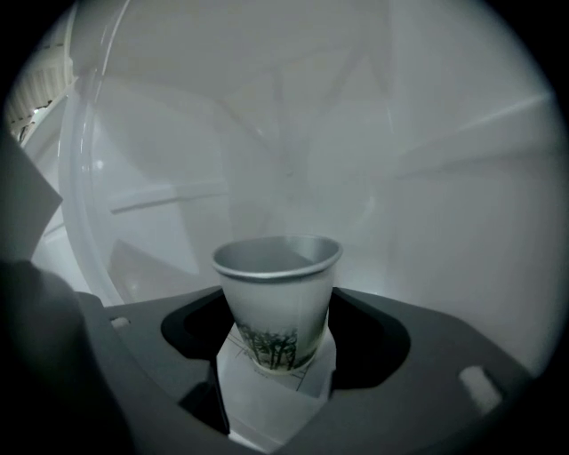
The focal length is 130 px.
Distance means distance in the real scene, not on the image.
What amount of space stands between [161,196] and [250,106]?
0.154 m

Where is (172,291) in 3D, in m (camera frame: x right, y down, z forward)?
(-0.138, 0.084, 0.129)

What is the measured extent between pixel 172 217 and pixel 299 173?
153 mm

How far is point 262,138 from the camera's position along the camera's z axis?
0.146m

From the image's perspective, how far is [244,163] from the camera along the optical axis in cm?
16.4

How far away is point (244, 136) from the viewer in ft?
0.503

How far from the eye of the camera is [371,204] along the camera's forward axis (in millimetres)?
123

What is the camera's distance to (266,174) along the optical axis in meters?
0.158

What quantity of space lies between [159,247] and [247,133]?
0.567 ft

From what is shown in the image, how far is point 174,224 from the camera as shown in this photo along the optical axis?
131 millimetres

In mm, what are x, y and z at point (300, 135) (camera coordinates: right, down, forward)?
(18, -96, 130)

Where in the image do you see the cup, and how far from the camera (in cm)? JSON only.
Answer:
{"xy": [277, 298], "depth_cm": 4.9}

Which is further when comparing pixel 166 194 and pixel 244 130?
pixel 244 130

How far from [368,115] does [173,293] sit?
29.9 cm

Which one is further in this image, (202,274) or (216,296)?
(202,274)

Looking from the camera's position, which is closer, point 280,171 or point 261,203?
point 280,171

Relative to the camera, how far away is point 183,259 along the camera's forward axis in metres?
0.141

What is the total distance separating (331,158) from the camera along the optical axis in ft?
0.414
